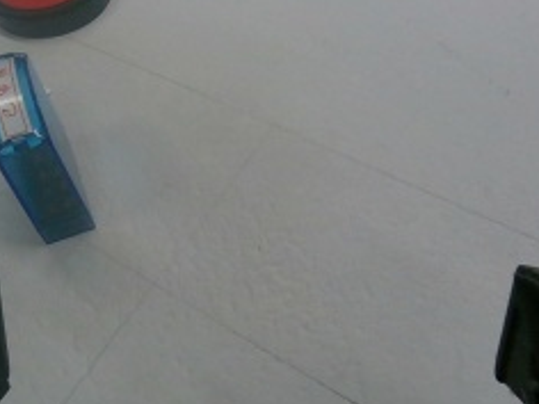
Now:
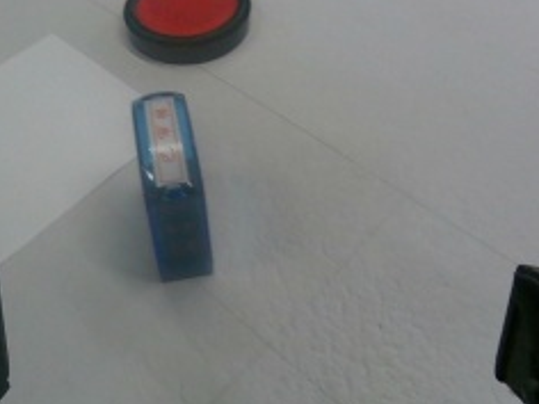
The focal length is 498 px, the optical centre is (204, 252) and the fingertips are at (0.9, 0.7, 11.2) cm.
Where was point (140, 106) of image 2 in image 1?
out of view
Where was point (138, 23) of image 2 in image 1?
out of view
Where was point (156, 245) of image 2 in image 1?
[24, 205]
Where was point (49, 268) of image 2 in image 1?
out of view
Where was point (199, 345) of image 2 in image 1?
[88, 297]
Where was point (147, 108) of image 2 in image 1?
out of view
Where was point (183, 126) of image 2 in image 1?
[23, 81]
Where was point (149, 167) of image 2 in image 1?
out of view
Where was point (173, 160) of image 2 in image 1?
[15, 113]
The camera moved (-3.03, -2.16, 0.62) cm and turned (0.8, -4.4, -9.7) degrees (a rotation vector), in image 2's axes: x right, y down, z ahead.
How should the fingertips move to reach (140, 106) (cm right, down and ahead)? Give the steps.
Match in image 1: out of view, so can't triangulate
Estimated depth: about 17.0 cm
Right of the camera = (x - centre x) * depth / focal length = (140 - 204) * 17.0 / 498 = -2.2 cm
Down from the camera = (y - centre y) * depth / focal length = (106 - 252) * 17.0 / 498 = -5.0 cm
From the fingertips = (right, down, depth) - fingertips = (-2.2, -5.0, 17.0) - (0.9, 0.7, 11.2) = (-3.1, -5.7, 5.8) cm
If I closed now, would that point be between the fingertips? no
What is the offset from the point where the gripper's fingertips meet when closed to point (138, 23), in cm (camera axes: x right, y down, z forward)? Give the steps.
Match in image 1: out of view, so can't triangulate
Estimated depth: about 26.2 cm
Right of the camera = (x - centre x) * depth / focal length = (138 - 204) * 26.2 / 498 = -3.5 cm
Down from the camera = (y - centre y) * depth / focal length = (23 - 252) * 26.2 / 498 = -12.0 cm
From the fingertips = (right, down, depth) - fingertips = (-3.5, -12.0, 26.2) - (0.9, 0.7, 11.2) = (-4.4, -12.7, 15.0) cm
If I closed now, would that point be between the fingertips? no
